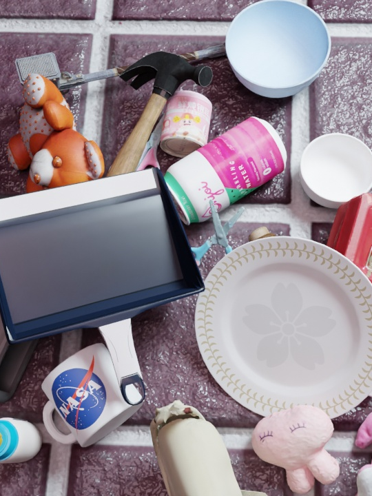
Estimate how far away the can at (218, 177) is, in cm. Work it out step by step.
Edge pixels: (175, 202), (280, 138)
True size across the view: about 16.9 cm
Size in the image = sqrt((280 - 175)^2 + (202 - 138)^2) = 123 px
Focal length: about 630 px
Depth = focal length * true size / size in the image = 630 * 16.9 / 123 = 86.6 cm
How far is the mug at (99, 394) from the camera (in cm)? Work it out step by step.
Edge pixels: (45, 428), (114, 370)
True size across the view: about 11.2 cm
Size in the image = sqrt((114 - 45)^2 + (428 - 370)^2) = 90 px
Depth = focal length * true size / size in the image = 630 * 11.2 / 90 = 78.4 cm
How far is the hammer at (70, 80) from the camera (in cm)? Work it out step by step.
Edge pixels: (15, 66), (223, 56)
True size across the view: about 30.8 cm
Size in the image = sqrt((223 - 15)^2 + (66 - 56)^2) = 208 px
Depth = focal length * true size / size in the image = 630 * 30.8 / 208 = 93.3 cm
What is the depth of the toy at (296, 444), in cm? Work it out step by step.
Edge pixels: (296, 405), (296, 493)
True size across the view: about 10.7 cm
Size in the image = 493 - 405 = 88 px
Depth = focal length * true size / size in the image = 630 * 10.7 / 88 = 76.6 cm
